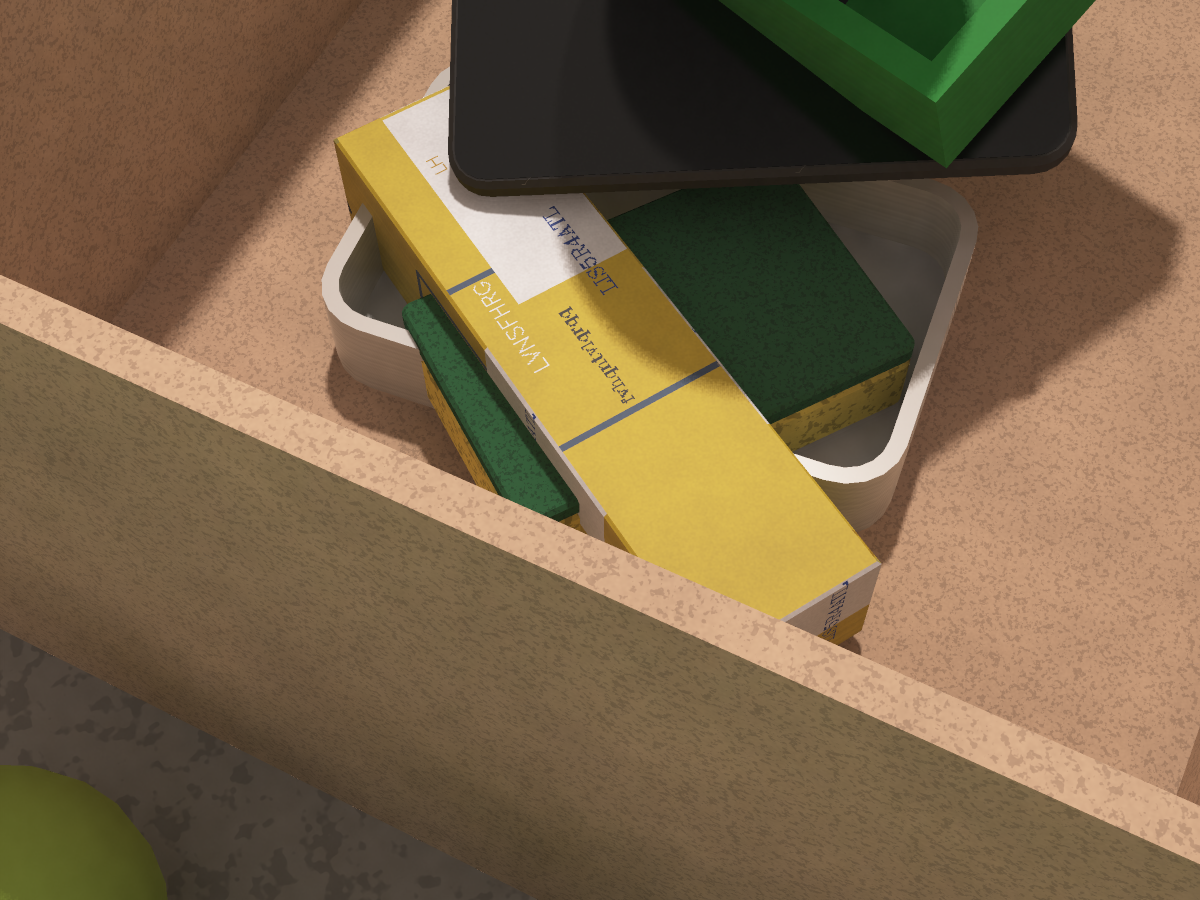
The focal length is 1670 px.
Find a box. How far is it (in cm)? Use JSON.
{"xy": [609, 380], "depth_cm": 38.1}
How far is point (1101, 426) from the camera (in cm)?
41.9
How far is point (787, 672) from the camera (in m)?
0.207
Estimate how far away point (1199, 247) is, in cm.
44.7
